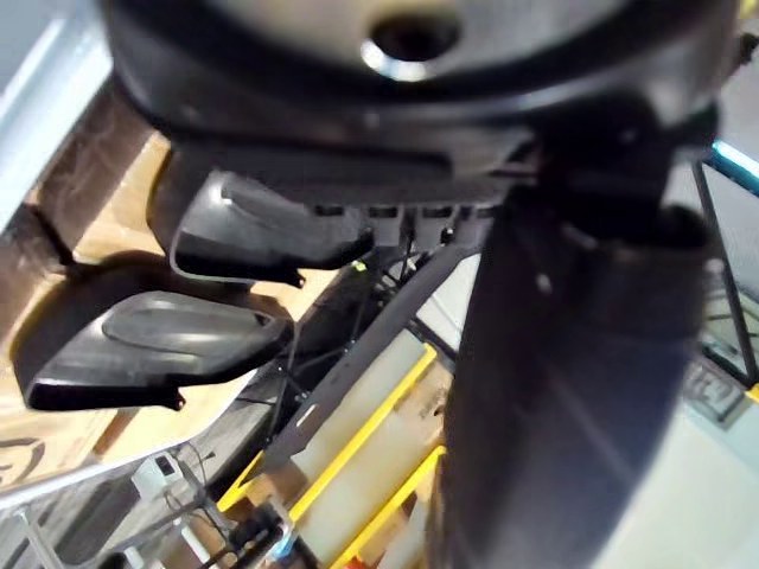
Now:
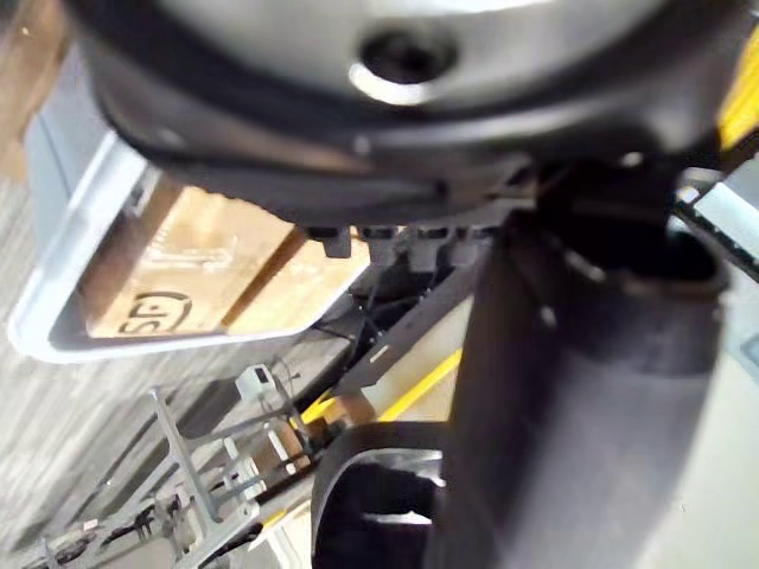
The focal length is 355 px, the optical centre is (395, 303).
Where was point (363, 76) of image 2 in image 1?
moved
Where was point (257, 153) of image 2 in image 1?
moved
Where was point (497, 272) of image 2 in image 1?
on the gripper
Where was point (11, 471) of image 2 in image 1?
out of view
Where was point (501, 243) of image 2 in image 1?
on the gripper
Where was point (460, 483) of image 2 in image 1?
on the gripper
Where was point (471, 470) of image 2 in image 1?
on the gripper
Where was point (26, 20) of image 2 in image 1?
out of view
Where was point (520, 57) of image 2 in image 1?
moved
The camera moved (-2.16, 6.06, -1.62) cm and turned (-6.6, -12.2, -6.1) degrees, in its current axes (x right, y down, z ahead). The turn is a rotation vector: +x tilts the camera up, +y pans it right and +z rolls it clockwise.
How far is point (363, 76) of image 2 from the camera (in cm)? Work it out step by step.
Same point in image 1: it moved, so can't triangulate
Depth by eye ≈ 4.7 cm
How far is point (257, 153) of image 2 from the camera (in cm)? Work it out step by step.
Same point in image 1: it moved, so can't triangulate
Depth by eye ≈ 5.3 cm
